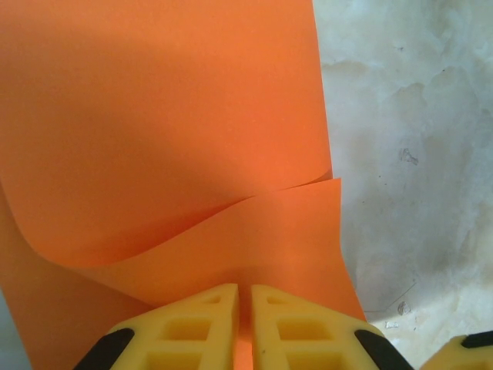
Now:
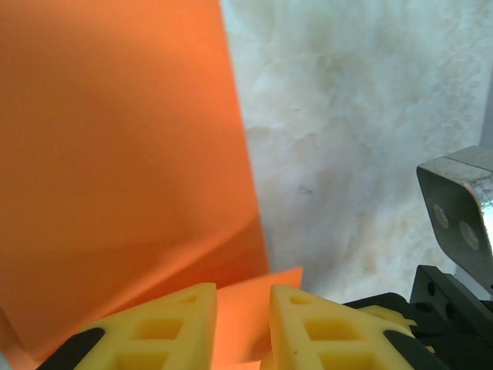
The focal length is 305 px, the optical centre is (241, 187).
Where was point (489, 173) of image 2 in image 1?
out of view
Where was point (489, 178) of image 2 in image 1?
out of view
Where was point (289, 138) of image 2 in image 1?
[389, 83]
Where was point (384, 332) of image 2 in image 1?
on the gripper
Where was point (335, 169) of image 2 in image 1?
[447, 138]
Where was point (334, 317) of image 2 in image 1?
on the gripper
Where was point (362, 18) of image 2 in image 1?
out of view
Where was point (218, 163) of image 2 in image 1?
[299, 96]
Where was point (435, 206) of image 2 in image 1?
out of view
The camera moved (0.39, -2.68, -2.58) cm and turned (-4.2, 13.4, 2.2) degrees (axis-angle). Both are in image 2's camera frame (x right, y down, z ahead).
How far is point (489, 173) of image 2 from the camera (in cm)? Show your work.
Same point in image 1: out of view, so can't triangulate
Depth by eye ≈ 8.1 cm
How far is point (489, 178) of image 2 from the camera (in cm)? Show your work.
Same point in image 1: out of view, so can't triangulate
Depth by eye ≈ 8.0 cm
